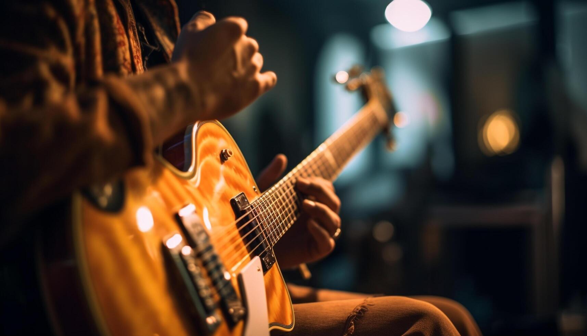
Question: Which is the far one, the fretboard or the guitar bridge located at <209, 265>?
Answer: The fretboard

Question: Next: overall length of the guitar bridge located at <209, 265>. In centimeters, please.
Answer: 8.1 centimetres

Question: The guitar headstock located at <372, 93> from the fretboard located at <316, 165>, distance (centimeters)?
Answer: 24.2 centimetres

